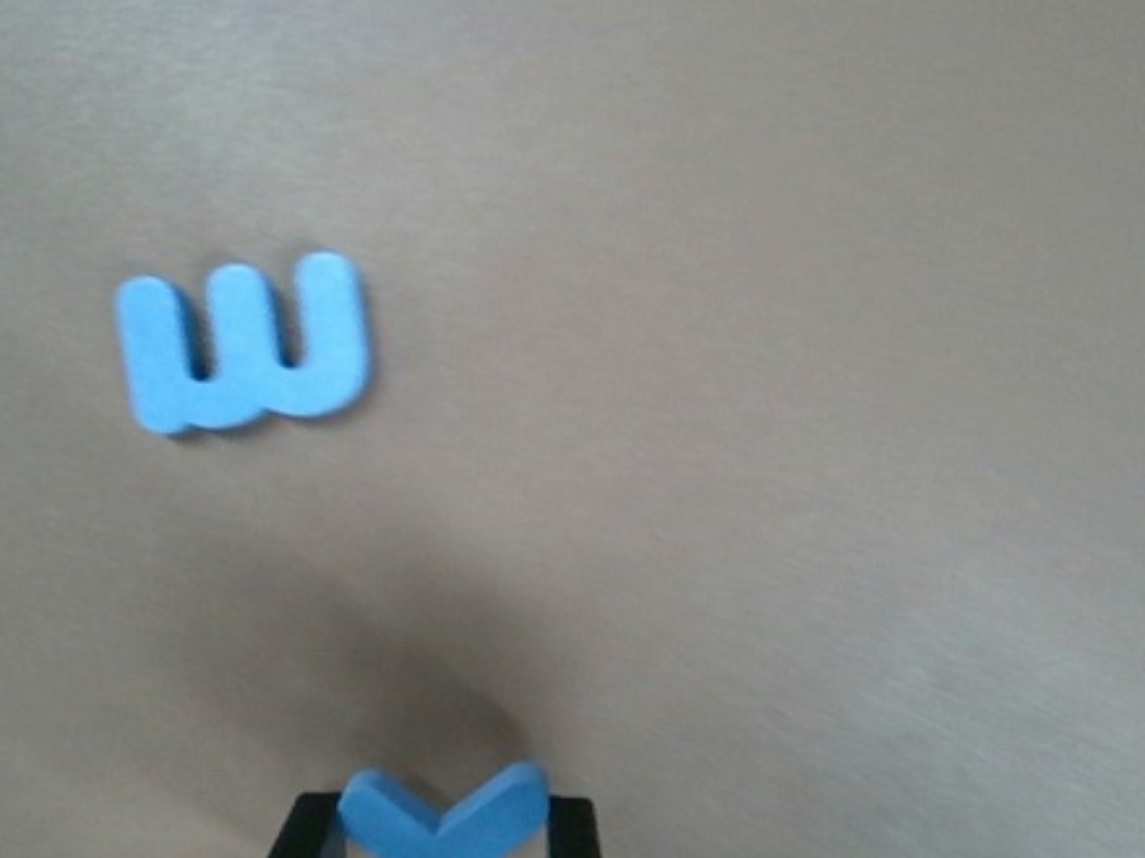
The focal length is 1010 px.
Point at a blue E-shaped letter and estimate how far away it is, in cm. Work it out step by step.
Pixel: (243, 345)
Opposite edges: (122, 363), (368, 327)
Size in pixels = √((368 − 122)² + (363 − 327)²) = 249 px
Physical size ≈ 3.8 cm
Distance = focal length × physical size ÷ size in pixels = 1010 × 3.8 ÷ 249 = 15.4 cm
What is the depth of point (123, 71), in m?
0.16
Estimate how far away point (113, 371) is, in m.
0.16
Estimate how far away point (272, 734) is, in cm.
16.8
